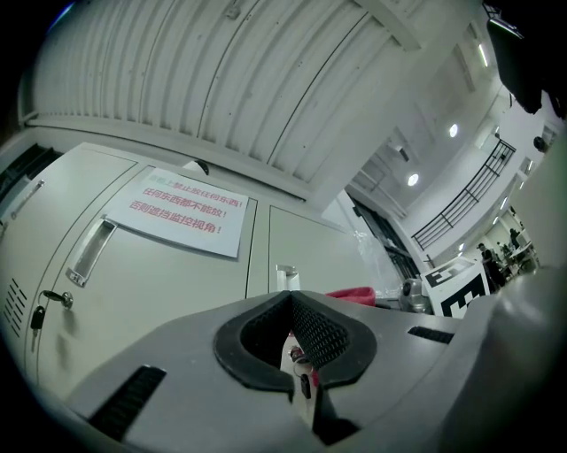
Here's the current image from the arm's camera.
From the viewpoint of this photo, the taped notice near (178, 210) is 18 cm away.
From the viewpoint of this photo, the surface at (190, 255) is 15 cm away.
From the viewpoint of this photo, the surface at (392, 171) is 328 cm away.
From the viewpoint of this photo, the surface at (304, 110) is 92 cm away.
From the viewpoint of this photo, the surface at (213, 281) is 15 cm away.
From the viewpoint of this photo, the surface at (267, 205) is 30 cm away.
